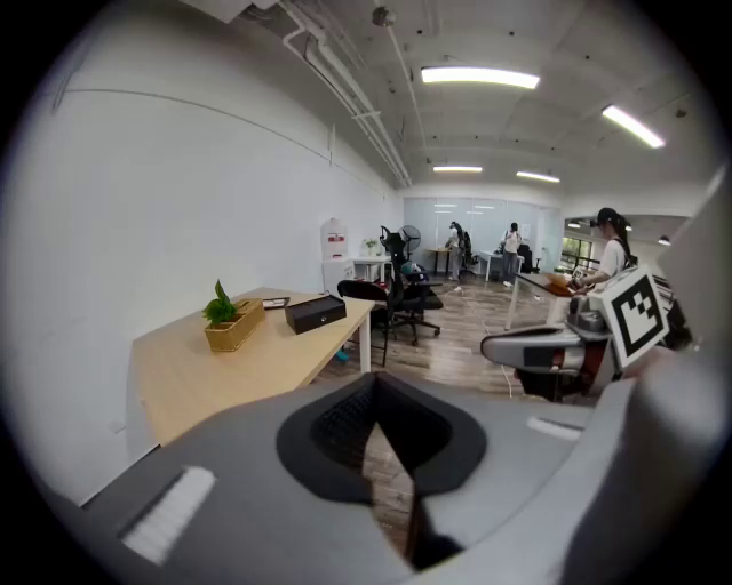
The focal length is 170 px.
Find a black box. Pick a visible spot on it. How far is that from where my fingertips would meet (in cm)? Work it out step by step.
Where the fingertips would meet: at (381, 370), depth: about 11.0 cm
Black box: at (313, 313), depth: about 68.6 cm
Forward = object depth - fingertip depth = 68.6 - 11.0 = 57.6 cm
Right of the fingertips: about -23.5 cm
Down from the fingertips: about 3.9 cm
Straight-line distance = sqrt(forward^2 + right^2 + down^2) = sqrt(57.6^2 + (-23.5)^2 + 3.9^2) = 62.3 cm
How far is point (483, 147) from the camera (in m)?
3.148
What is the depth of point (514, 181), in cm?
349.3
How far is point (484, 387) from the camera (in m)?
1.177
